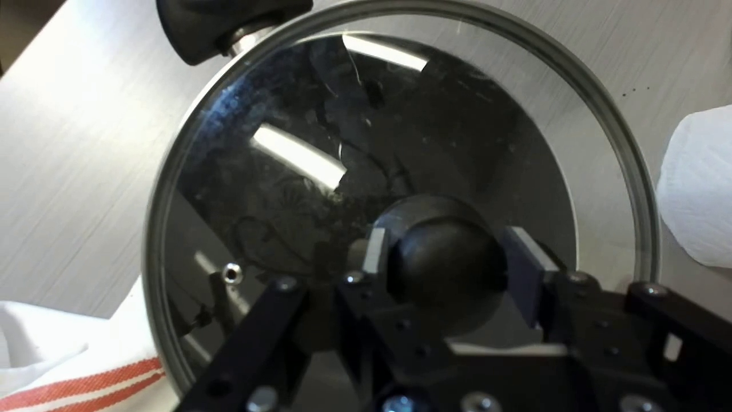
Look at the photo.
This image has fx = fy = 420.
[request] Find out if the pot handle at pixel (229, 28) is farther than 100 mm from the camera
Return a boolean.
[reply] True
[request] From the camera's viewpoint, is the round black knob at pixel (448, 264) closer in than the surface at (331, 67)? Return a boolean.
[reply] True
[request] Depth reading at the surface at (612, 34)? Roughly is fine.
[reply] Close to 396 mm.
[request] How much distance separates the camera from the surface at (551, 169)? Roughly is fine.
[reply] The camera is 219 mm from the surface at (551, 169).
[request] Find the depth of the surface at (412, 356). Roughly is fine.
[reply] It's roughly 83 mm from the lens.
